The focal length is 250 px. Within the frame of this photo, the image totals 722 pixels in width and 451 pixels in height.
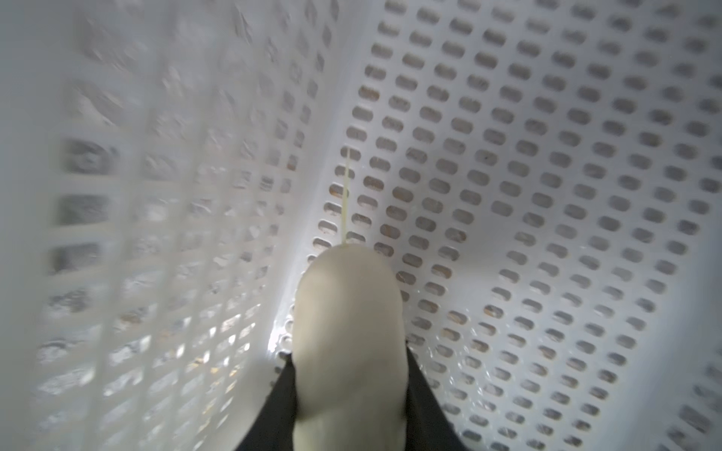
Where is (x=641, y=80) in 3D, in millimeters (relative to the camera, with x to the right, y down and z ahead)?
(129, -57, 111)

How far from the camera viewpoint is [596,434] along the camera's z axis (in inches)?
5.17

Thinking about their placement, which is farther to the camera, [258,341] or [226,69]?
[258,341]

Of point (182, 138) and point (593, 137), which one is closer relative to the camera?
point (182, 138)

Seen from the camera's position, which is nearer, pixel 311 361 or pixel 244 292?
pixel 311 361

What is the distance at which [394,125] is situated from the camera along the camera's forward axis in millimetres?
125

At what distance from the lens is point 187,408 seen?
110 mm

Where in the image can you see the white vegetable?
(348,308)

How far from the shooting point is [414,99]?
0.402ft

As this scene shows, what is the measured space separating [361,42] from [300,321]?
0.391 ft

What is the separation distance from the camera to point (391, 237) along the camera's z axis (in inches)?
5.21

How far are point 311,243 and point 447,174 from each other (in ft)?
0.255

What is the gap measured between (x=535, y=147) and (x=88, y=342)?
17.5cm

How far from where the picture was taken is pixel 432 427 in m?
0.060

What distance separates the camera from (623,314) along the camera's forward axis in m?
0.124

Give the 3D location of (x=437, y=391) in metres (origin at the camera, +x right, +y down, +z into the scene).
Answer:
(0.050, 0.090, 0.140)

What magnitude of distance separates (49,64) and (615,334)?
21.6 cm

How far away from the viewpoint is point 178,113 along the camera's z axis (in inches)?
2.49
